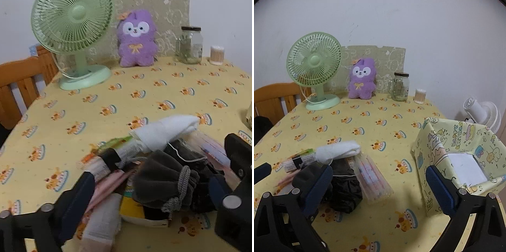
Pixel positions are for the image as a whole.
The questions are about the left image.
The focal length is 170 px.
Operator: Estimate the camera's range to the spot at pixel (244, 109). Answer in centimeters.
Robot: Looking through the camera, the spot at pixel (244, 109) is about 29.0 cm away.
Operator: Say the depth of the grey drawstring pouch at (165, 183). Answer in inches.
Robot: The camera sees the grey drawstring pouch at (165, 183) at a depth of 5.0 in.
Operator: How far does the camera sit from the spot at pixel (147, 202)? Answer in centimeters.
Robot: The spot at pixel (147, 202) sits 13.1 cm from the camera.
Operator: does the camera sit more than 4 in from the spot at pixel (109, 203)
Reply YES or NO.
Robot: YES
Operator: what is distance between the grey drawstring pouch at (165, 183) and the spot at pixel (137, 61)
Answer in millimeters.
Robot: The grey drawstring pouch at (165, 183) and the spot at pixel (137, 61) sit about 501 mm from each other.
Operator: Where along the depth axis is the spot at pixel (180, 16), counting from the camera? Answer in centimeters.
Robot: The estimated depth of the spot at pixel (180, 16) from the camera is 53.5 cm.
